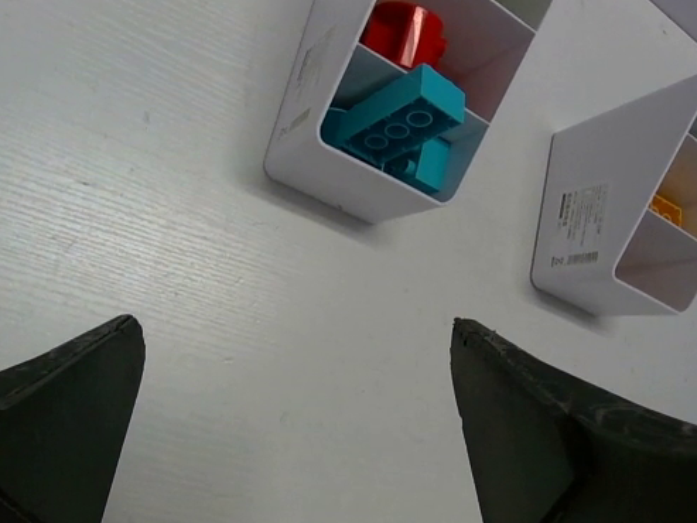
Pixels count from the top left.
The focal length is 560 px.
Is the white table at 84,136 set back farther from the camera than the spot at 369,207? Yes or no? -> No.
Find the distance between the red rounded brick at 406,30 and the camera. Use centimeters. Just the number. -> 29.0
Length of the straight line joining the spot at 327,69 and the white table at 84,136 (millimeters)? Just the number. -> 134
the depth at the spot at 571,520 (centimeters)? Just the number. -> 8.0
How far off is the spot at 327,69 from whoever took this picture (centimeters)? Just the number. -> 29.2
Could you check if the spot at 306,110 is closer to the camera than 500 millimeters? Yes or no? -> Yes.
